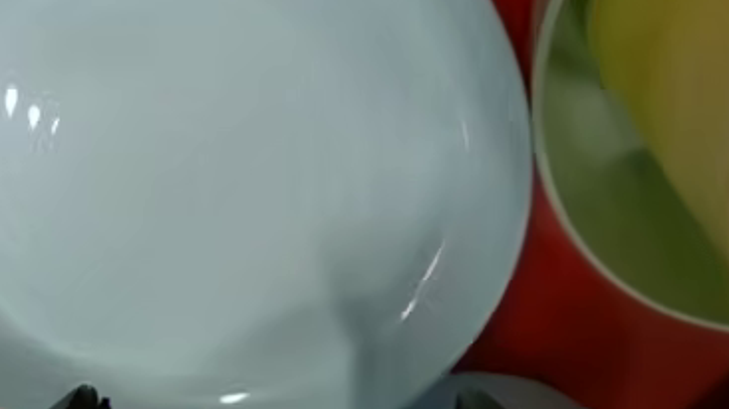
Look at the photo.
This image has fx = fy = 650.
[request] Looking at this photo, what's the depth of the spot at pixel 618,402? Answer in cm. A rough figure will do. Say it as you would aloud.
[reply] Twenty-two centimetres
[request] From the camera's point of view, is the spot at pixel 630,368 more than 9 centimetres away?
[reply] Yes
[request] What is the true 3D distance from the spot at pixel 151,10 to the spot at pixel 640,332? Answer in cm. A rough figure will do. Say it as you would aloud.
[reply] Seventeen centimetres
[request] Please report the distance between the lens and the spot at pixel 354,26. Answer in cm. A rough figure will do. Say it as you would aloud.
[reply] Sixteen centimetres
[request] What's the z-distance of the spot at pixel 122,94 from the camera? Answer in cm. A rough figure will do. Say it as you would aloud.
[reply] Sixteen centimetres
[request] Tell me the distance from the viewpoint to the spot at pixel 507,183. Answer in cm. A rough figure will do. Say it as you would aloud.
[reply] Seventeen centimetres
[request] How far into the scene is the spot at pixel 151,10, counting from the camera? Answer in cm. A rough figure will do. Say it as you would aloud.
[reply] Fifteen centimetres
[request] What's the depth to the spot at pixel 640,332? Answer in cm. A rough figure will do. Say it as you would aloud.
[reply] Twenty-one centimetres
